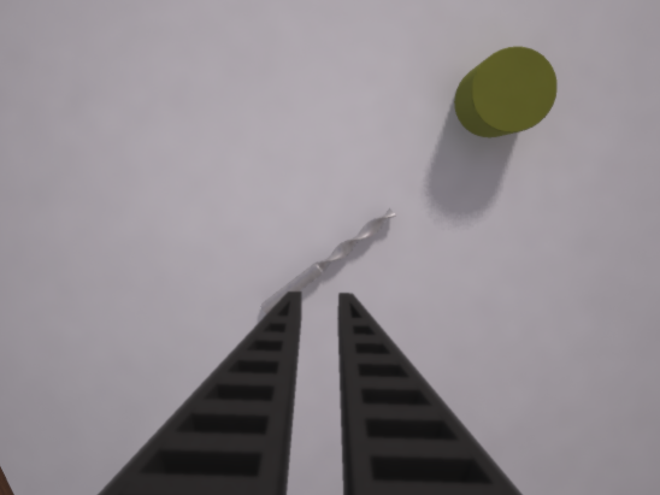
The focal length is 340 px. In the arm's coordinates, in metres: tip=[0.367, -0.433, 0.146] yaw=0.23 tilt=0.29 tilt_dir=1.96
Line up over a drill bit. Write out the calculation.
Drill bit: pixel (324, 264)
Going straight down, the gripper lands at: (327, 254)
Gap right in the image ≈ -0.001 m
Gap up in the image ≈ -0.004 m
Image right, in the arm's axes = (cos(yaw), sin(yaw)) = (cos(0.23), sin(0.23)) = (0.974, 0.228)
Image up, in the arm's axes = (-sin(yaw), cos(yaw)) = (-0.228, 0.974)
Move = gap right × image right + gap up × image up = -0.001 × (0.974, 0.228) + (-0.004) × (-0.228, 0.974) = (0.000, -0.004) m
Target = tip + move = (0.367, -0.433) + (0.000, -0.004) = (0.367, -0.437) m
Length of the move = √(0.000² + (-0.004)²) = 0.004 m
Lined up before moving (within 0.02 m)? 0.004 < 0.02, so yes
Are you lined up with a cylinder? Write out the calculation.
Cylinder: pixel (506, 93)
Going straight down, the gripper lands at: (327, 254)
Gap right in the image ≈ 0.076 m
Gap up in the image ≈ 0.080 m
Image right, in the arm's axes = (cos(yaw), sin(yaw)) = (cos(0.23), sin(0.23)) = (0.974, 0.228)
Image up, in the arm's axes = (-sin(yaw), cos(yaw)) = (-0.228, 0.974)
Move = gap right × image right + gap up × image up = 0.076 × (0.974, 0.228) + 0.080 × (-0.228, 0.974) = (0.056, 0.095) m
Target = tip + move = (0.367, -0.433) + (0.056, 0.095) = (0.423, -0.338) m
Length of the move = √(0.056² + 0.095²) = 0.110 m
Lined up (within 0.02 m)? 0.110 ≥ 0.02, so no
